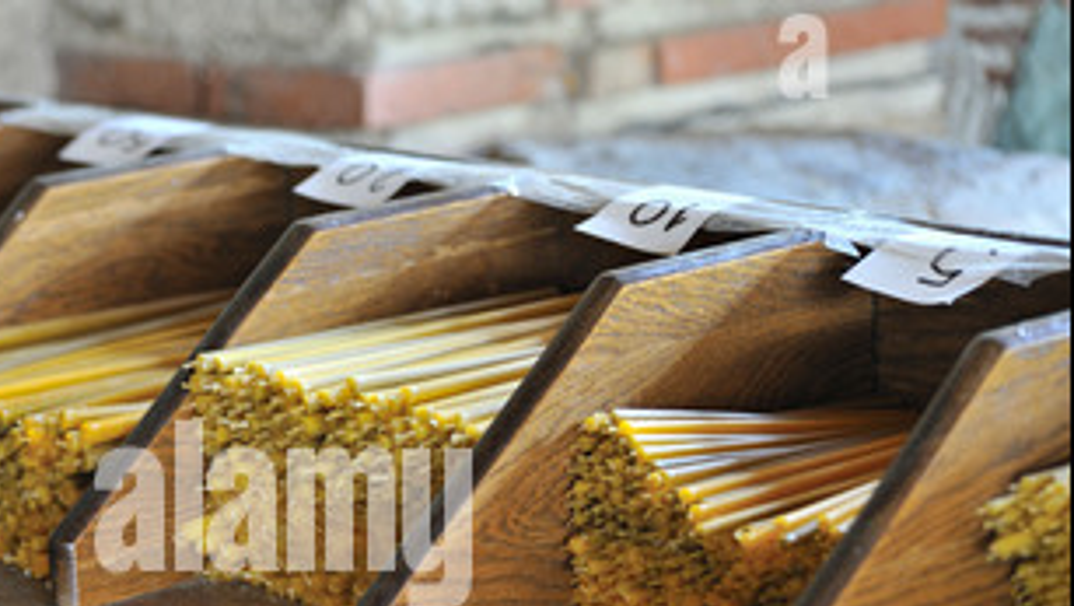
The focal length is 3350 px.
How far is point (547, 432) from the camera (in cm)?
140.3
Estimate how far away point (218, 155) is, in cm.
172.8
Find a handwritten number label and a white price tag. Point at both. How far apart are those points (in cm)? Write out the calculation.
Handwritten number label: pixel (659, 218), depth ≈ 152.6 cm
White price tag: pixel (932, 267), depth ≈ 141.2 cm
Difference in the image plane ≈ 10.7 cm
Depth difference = 152.6 − 141.2 = 11.4 cm
Distance = √(difference in the image plane² + depth difference²) = √(10.7² + 11.4²) = 15.6 cm
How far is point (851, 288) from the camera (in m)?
1.461
